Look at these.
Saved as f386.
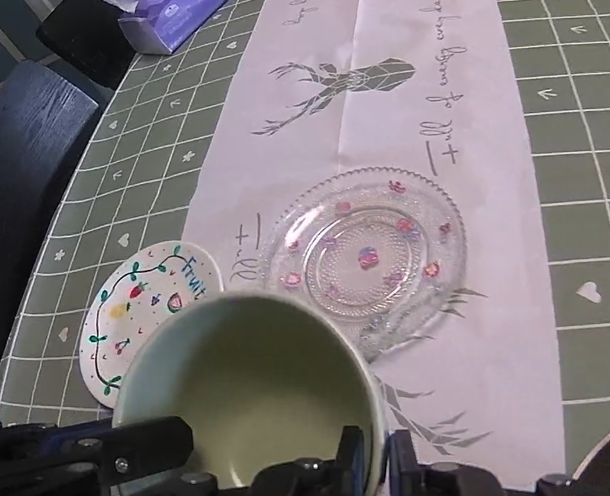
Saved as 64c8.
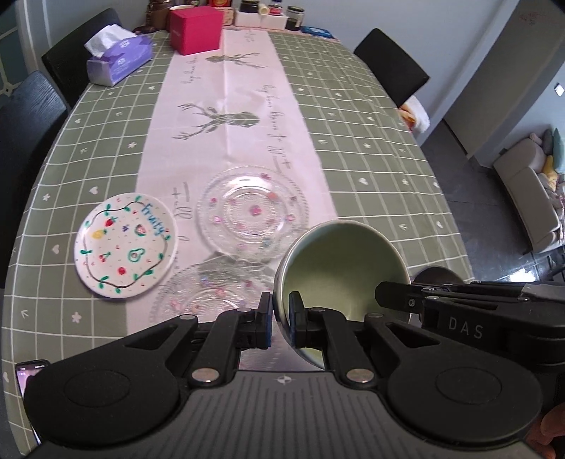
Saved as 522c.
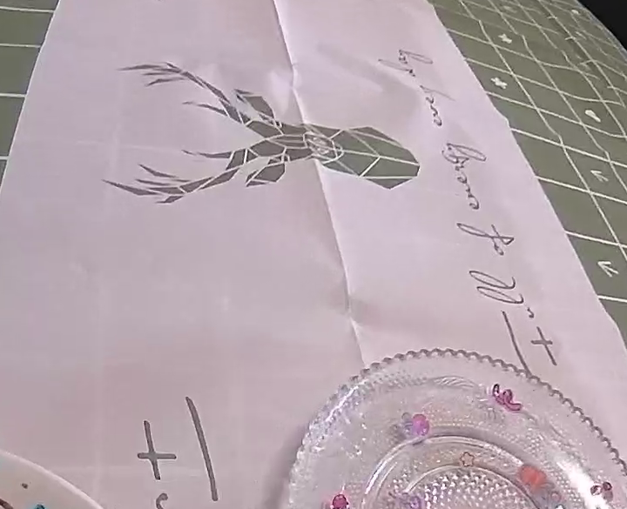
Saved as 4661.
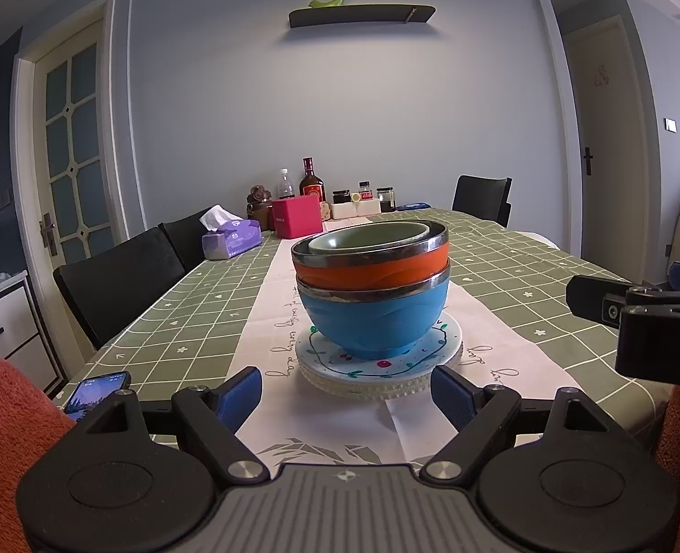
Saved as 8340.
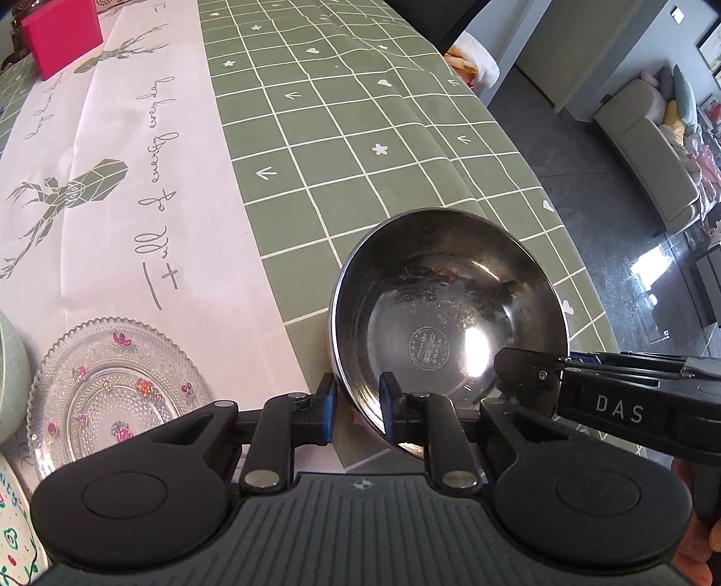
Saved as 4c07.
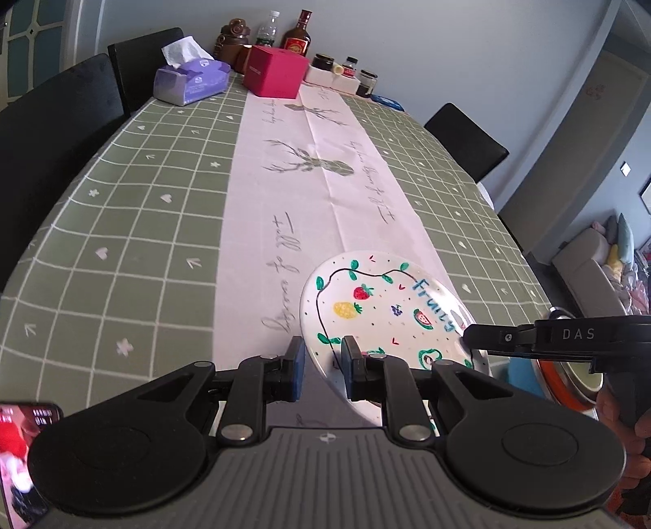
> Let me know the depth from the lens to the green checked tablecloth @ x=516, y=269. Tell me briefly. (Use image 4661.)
Somewhere near 49.1 cm.
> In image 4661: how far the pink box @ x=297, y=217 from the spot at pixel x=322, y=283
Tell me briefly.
About 78.4 cm.
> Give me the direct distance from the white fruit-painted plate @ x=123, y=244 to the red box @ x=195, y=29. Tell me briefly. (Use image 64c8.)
Approximately 57.5 cm.
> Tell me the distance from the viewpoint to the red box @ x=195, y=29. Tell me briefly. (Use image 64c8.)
Roughly 49.2 cm from the viewpoint.
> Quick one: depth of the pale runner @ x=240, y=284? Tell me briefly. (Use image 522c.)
About 24.7 cm.
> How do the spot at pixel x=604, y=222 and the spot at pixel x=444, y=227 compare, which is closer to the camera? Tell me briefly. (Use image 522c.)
It's the spot at pixel x=444, y=227.
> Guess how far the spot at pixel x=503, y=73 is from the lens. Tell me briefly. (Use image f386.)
Roughly 41.9 cm from the viewpoint.
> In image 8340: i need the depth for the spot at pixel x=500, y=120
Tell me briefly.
Estimated at 151.5 cm.
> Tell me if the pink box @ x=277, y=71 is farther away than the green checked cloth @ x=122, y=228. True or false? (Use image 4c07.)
True.
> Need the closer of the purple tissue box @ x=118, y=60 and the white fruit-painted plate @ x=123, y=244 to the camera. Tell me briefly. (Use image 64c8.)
The white fruit-painted plate is nearer.
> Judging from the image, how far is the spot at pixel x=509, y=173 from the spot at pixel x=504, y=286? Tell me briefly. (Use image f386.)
9.5 cm
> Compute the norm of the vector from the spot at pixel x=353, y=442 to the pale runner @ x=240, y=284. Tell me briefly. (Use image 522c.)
Somewhere around 7.5 cm.
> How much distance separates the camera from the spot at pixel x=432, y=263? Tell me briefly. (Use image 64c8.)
That's 39.1 cm.
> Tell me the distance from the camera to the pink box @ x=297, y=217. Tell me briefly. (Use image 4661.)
98.9 cm from the camera.
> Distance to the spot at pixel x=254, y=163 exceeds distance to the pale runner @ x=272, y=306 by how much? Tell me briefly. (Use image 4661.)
82.0 cm, approximately.
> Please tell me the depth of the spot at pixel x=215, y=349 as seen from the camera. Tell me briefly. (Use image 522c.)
Roughly 22.3 cm from the viewpoint.
